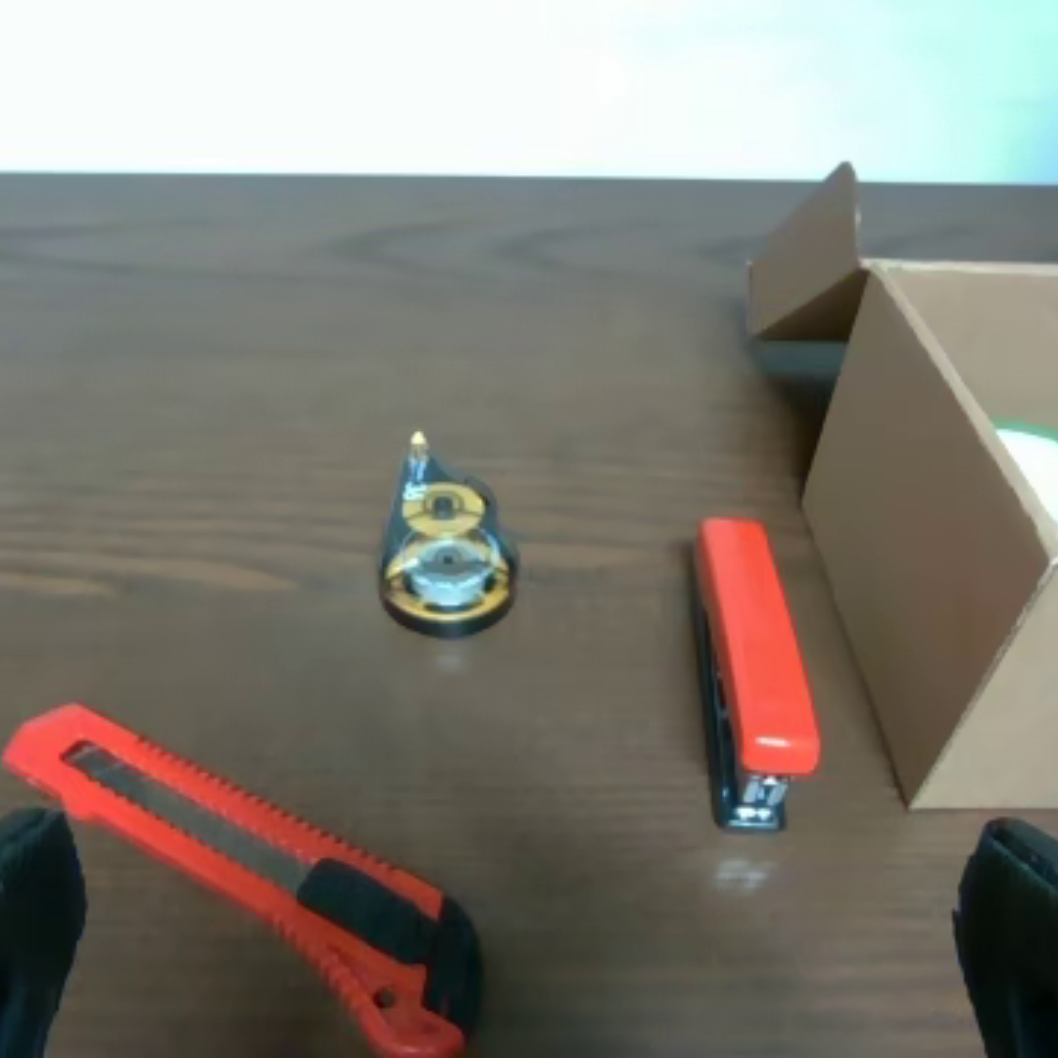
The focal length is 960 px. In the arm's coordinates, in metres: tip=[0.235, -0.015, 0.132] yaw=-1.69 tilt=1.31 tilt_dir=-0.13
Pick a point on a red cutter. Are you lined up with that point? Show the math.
Red cutter: at (248, 886)
Going straight down, the gripper lands: below the picture
Gap right in the picture ~ -0.060 m
Gap up in the picture ~ 0.068 m
Picture right, in the arm's axes = (cos(yaw), sin(yaw)) = (cos(-1.69), sin(-1.69)) = (-0.119, -0.993)
Picture up, in the arm's axes = (-sin(yaw), cos(yaw)) = (0.993, -0.119)
Move = gap right * picture right + gap up * picture up = -0.060 * (-0.119, -0.993) + 0.068 * (0.993, -0.119) = (0.075, 0.051) m
Goal = tip + move = (0.235, -0.015) + (0.075, 0.051) = (0.310, 0.036) m
Length of the move = sqrt(0.075**2 + 0.051**2) = 0.091 m
Lined up (within 0.02 m)? 0.091 >= 0.02, so no
